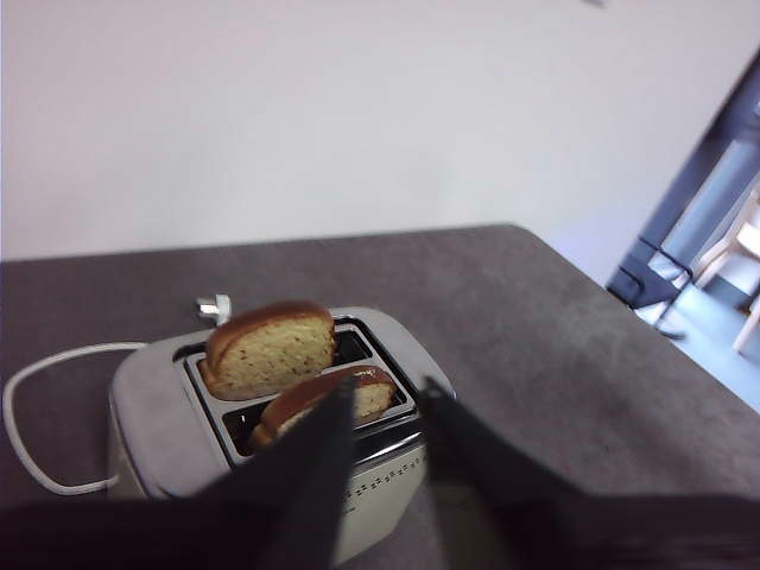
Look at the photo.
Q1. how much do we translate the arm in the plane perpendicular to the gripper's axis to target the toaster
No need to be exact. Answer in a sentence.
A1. Relative to where the gripper currently aims, the toaster lies 0.14 m left and 0.14 m down.

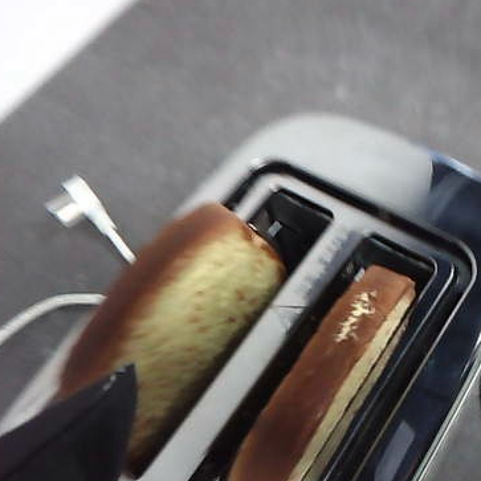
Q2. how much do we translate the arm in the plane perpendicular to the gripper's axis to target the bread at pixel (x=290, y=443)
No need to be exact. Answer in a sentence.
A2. Relative to where the gripper currently aims, the bread at pixel (x=290, y=443) lies 0.01 m left and 0.05 m down.

